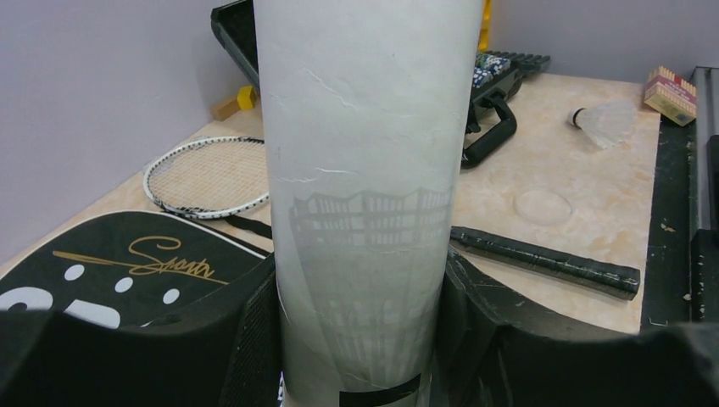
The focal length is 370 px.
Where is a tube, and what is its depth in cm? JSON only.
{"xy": [369, 195], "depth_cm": 8.2}
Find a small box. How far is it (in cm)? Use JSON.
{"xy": [674, 89], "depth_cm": 54.0}
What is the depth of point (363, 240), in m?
0.09
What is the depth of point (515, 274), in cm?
37.2
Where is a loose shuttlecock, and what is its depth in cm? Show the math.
Position in the image: (606, 123)
Endpoints: (599, 104), (608, 147)
Size in pixels = √((608 - 599)² + (147 - 104)²) = 44 px
Actual size ≈ 6.1 cm
Depth = focal length · actual size / size in pixels = 370 · 6.1 / 44 = 51.3 cm
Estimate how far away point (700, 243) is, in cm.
36.6
